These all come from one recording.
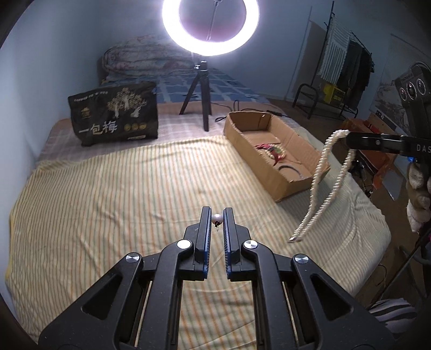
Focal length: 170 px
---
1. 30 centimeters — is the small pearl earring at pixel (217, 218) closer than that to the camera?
Yes.
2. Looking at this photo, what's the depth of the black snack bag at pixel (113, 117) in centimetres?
~33.6 centimeters.
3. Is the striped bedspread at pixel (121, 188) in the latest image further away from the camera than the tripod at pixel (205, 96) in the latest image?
No.
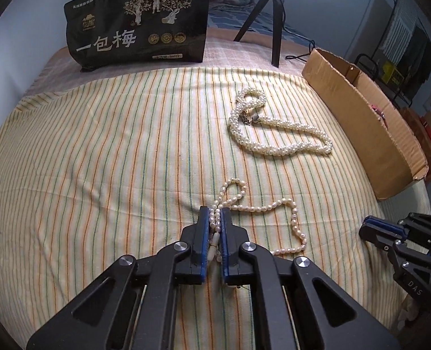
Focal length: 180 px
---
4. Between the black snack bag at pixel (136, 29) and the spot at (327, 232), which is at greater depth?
The black snack bag at pixel (136, 29).
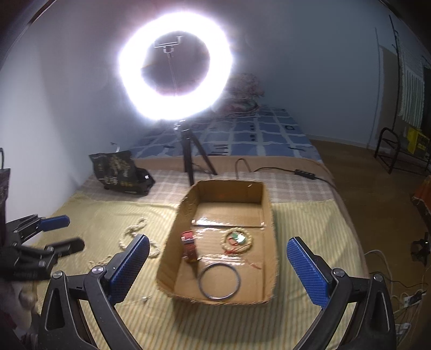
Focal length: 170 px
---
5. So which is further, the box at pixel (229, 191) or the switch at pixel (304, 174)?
The switch.
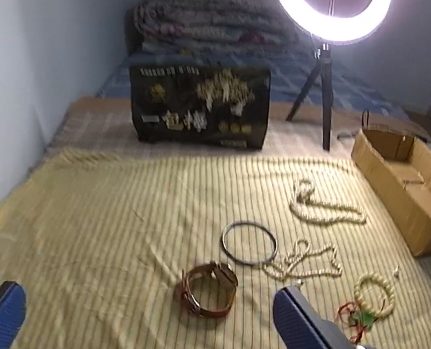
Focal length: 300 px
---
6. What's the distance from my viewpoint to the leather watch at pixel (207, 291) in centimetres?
~30.4 centimeters.
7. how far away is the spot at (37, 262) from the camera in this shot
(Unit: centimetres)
~30.0 centimeters.
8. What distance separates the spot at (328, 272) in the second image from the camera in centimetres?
~10.9 centimeters.
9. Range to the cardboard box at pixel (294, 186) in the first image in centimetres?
~28.5 centimeters.
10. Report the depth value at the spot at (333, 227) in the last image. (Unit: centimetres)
~39.8 centimeters.
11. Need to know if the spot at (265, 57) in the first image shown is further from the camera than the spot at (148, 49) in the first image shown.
Yes.
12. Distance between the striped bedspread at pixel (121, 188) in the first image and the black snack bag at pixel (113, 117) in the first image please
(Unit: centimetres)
~18.7 centimeters.
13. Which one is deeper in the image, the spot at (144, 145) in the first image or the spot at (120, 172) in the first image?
The spot at (144, 145) in the first image.
